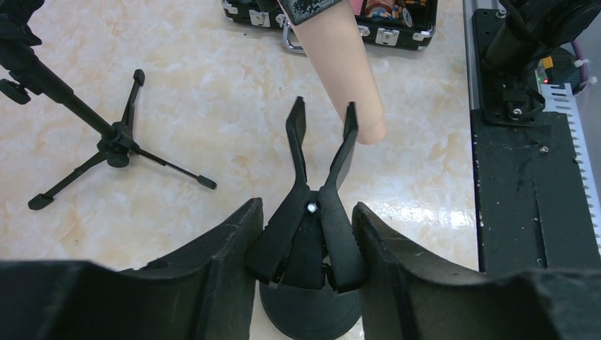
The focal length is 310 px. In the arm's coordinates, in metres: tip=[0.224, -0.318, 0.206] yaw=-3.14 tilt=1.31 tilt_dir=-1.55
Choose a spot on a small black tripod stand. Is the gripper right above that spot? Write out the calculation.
Small black tripod stand: pixel (30, 72)
Spot straight below the gripper: (305, 209)
Error right in the picture ~ -0.221 m
Error up in the picture ~ 0.125 m
Picture right, in the arm's axes = (cos(yaw), sin(yaw)) = (cos(-3.14), sin(-3.14)) = (-1.000, -0.002)
Picture up, in the arm's axes = (-sin(yaw), cos(yaw)) = (0.002, -1.000)
Move = error right * picture right + error up * picture up = -0.221 * (-1.000, -0.002) + 0.125 * (0.002, -1.000) = (0.221, -0.125) m
New position = tip + move = (0.224, -0.318) + (0.221, -0.125) = (0.445, -0.443) m
Length of the move = sqrt(0.221**2 + (-0.125)**2) = 0.254 m
Lined up (within 0.02 m)? 0.254 >= 0.02, so no
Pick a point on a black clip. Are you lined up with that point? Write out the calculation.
Black clip: pixel (303, 251)
Spot straight below the gripper: (305, 209)
Error right in the picture ~ 0.001 m
Error up in the picture ~ -0.025 m
Picture right, in the arm's axes = (cos(yaw), sin(yaw)) = (cos(-3.14), sin(-3.14)) = (-1.000, -0.002)
Picture up, in the arm's axes = (-sin(yaw), cos(yaw)) = (0.002, -1.000)
Move = error right * picture right + error up * picture up = 0.001 * (-1.000, -0.002) + (-0.025) * (0.002, -1.000) = (-0.001, 0.025) m
New position = tip + move = (0.224, -0.318) + (-0.001, 0.025) = (0.223, -0.293) m
Length of the move = sqrt((-0.001)**2 + 0.025**2) = 0.025 m
Lined up (within 0.02 m)? 0.025 >= 0.02, so no
